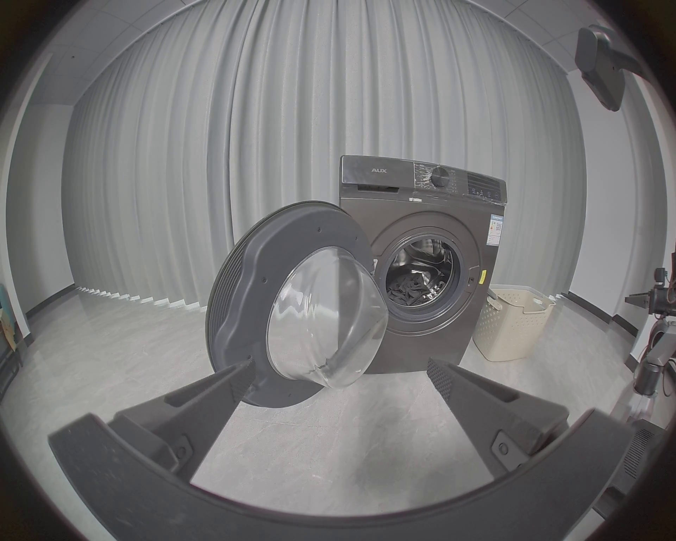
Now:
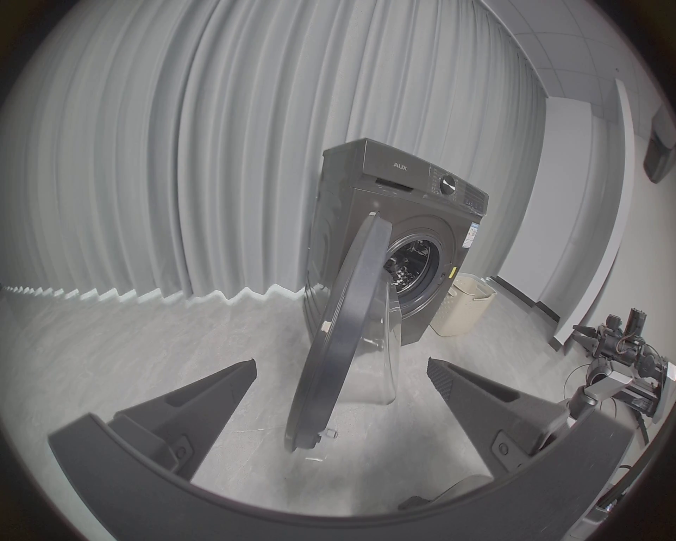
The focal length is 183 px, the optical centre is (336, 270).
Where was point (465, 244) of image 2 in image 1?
[490, 241]
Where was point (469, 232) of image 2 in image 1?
[491, 227]
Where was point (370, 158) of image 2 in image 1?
[347, 169]
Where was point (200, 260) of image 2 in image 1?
hidden
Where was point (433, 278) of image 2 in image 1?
[458, 285]
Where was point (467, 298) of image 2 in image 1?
[515, 311]
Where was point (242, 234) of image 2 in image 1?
hidden
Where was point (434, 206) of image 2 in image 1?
[431, 201]
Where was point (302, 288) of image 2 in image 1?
hidden
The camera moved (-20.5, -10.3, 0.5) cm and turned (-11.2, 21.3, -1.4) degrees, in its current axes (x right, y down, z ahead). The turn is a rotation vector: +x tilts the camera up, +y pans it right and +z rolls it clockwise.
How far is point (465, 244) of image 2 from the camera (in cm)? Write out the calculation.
Same point in image 1: (490, 241)
Lens distortion: too large to triangulate
Estimated depth ≈ 66.0 cm
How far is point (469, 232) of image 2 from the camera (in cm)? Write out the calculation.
Same point in image 1: (491, 227)
Lens distortion: too large to triangulate
Estimated depth ≈ 63.1 cm
